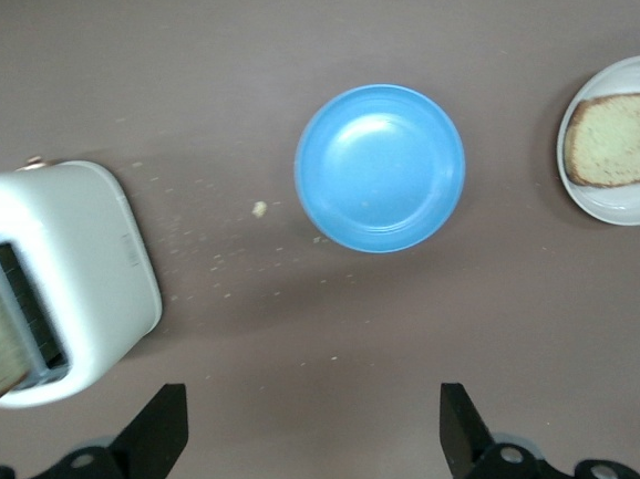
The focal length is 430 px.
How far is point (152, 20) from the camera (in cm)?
49.0
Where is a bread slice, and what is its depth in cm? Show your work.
Location: (622, 137)
Endpoints: (623, 94), (629, 184)
Size in pixels = √((629 − 623)² + (184 − 94)²) = 90 px
Real size ≈ 10.6 cm
Depth = focal length × real size / size in pixels = 430 × 10.6 / 90 = 50.6 cm
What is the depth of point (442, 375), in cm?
59.6
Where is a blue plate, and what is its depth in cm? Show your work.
Location: (379, 162)
Endpoints: (319, 228), (440, 108)
Size in pixels = √((440 − 319)² + (228 − 108)²) = 170 px
Real size ≈ 20.1 cm
Depth = focal length × real size / size in pixels = 430 × 20.1 / 170 = 50.8 cm
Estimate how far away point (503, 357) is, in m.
0.59
